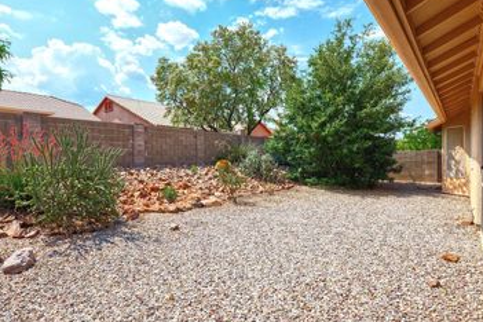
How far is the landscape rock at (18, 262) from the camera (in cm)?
294.5
